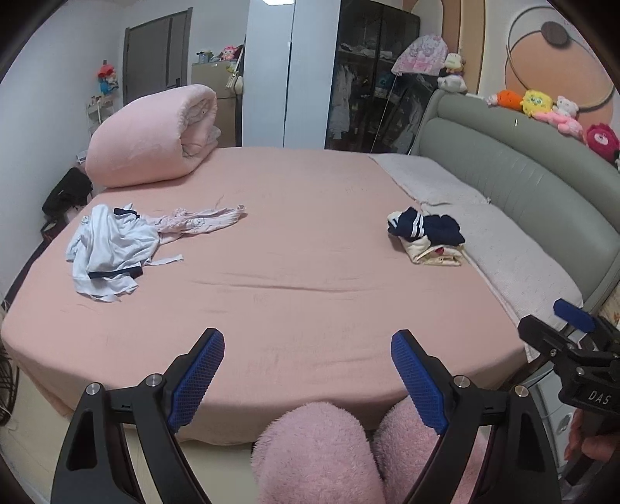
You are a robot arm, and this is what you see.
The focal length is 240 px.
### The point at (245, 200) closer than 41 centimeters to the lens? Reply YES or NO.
NO

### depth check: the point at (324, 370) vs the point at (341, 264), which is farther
the point at (341, 264)

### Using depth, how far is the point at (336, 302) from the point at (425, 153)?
143.6 centimeters

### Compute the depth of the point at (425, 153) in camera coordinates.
137.1 centimeters

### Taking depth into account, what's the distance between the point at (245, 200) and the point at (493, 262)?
85.0 centimeters

